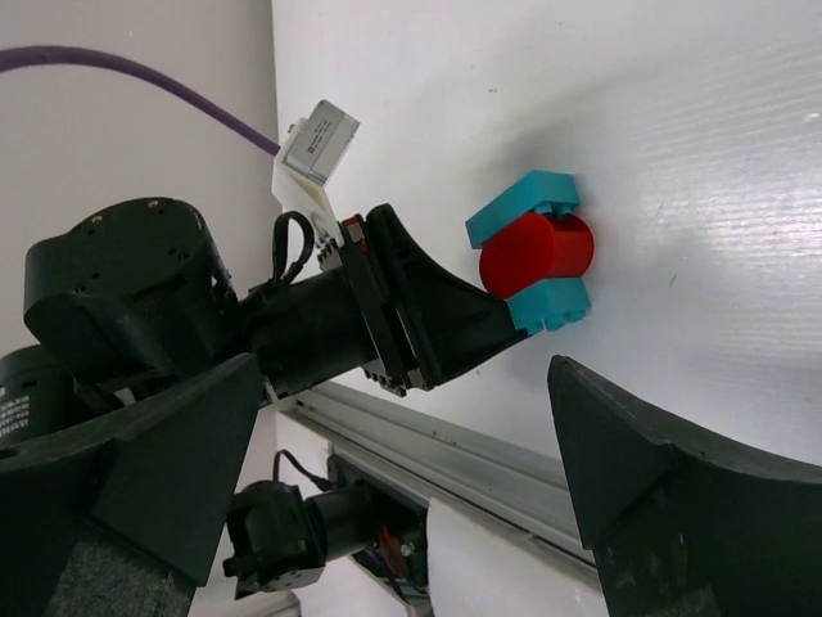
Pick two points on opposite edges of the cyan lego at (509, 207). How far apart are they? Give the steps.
Physical span ≈ 6.8 cm
Edges: (466, 224), (574, 183)
Span in pixels = √((574 - 466)² + (224 - 183)²) = 116 px
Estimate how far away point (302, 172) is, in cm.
25.1
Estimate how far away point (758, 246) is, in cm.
21.0
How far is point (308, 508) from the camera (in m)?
0.463
